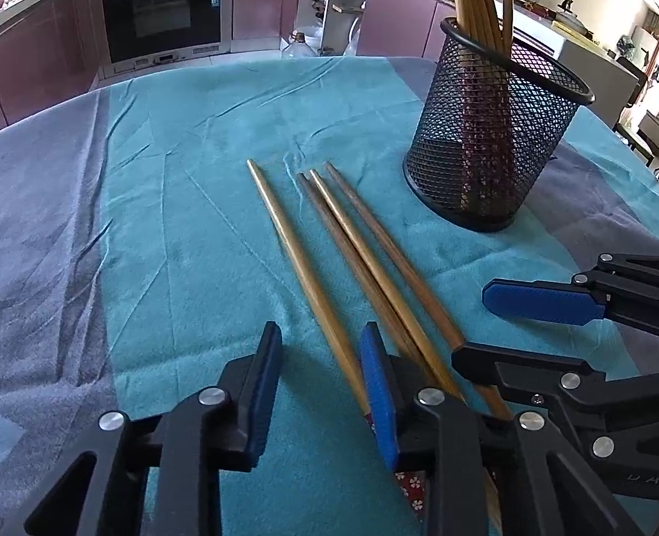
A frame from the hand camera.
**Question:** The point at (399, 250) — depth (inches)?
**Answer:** 6.3

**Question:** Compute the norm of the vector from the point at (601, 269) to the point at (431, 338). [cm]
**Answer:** 9.5

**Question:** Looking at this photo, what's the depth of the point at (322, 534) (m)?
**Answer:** 0.087

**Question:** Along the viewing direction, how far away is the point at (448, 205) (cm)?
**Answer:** 17.4

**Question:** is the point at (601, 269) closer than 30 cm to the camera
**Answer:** Yep.

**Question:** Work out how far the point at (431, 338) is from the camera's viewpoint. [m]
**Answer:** 0.135

